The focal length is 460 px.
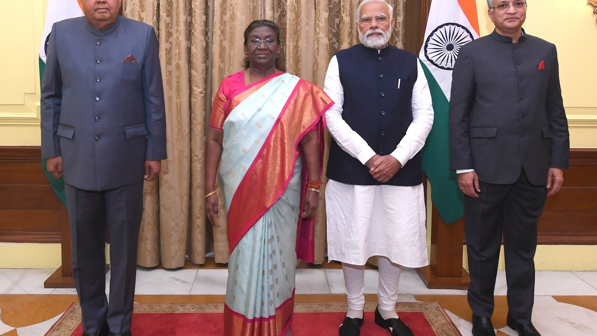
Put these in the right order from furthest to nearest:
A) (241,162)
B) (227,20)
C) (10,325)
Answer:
(227,20) → (10,325) → (241,162)

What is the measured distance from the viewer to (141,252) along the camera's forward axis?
10.6 feet

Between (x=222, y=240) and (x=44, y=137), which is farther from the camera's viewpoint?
(x=222, y=240)

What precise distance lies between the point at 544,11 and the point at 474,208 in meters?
1.73

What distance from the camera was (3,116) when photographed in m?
3.12

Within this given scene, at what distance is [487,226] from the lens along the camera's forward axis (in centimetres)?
229

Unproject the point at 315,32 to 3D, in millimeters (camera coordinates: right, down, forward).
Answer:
(118, -936, 3165)

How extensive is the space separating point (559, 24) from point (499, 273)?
176 cm

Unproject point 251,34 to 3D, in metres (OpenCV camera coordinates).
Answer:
(-0.21, -0.59, 2.04)

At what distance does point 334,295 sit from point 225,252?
867 millimetres

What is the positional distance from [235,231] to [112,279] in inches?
25.1

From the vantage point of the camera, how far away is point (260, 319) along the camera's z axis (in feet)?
6.60

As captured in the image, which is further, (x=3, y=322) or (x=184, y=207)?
(x=184, y=207)

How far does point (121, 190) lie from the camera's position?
2070 millimetres

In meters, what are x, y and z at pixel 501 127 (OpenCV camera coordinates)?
(0.95, -0.19, 2.17)

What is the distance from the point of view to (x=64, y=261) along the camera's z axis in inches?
116

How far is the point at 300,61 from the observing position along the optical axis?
3183 millimetres

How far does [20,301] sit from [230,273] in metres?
1.48

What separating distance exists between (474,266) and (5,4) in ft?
11.0

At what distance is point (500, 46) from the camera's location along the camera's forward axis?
2203 mm

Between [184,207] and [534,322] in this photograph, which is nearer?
[534,322]

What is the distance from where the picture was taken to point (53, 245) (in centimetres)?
322

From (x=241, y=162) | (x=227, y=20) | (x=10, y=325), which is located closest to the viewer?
(x=241, y=162)
